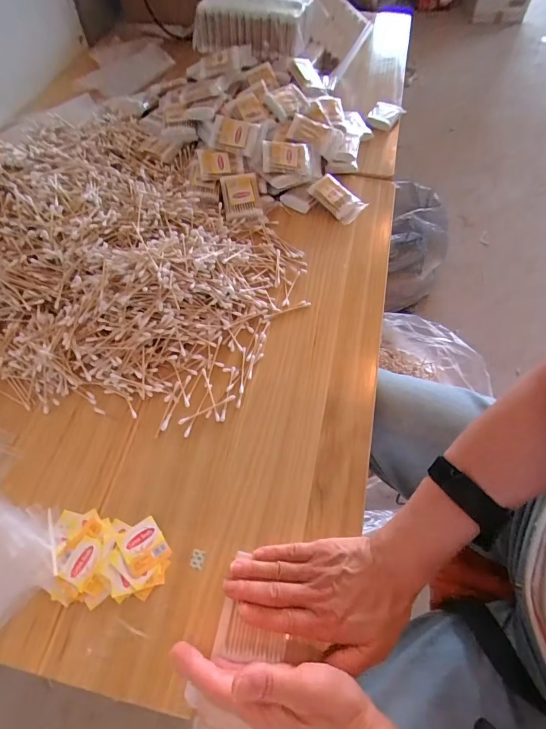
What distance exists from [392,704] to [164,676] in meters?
0.208

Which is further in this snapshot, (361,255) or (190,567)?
(361,255)

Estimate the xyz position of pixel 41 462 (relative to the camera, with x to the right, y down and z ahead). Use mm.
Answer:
(-267, 113, 441)

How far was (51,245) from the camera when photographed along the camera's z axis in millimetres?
524

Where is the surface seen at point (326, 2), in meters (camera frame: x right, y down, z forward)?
(0.109, -0.740, 0.774)

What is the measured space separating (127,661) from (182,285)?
0.409m

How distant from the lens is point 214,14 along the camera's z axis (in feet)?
2.474

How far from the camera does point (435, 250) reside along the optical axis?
3.749ft

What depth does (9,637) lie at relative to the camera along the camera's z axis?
0.345 metres

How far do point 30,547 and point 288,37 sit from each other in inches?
37.92

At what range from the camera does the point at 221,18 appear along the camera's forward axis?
29.88 inches

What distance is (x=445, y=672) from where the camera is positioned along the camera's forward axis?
351 mm

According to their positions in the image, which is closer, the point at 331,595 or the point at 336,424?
the point at 331,595

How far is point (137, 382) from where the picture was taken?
1.574 ft

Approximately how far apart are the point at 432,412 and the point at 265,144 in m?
0.516

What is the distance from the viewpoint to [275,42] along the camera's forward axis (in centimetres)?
78.7

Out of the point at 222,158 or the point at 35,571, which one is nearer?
the point at 35,571

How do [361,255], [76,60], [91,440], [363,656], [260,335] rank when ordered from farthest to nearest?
[76,60], [361,255], [260,335], [91,440], [363,656]

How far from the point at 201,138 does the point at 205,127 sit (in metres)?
0.021

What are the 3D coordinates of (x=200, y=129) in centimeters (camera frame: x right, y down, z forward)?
(-13.2, -42.7, 68.9)

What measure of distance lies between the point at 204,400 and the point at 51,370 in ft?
0.632

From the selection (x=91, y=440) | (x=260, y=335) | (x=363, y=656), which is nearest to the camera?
(x=363, y=656)

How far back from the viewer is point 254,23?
738mm
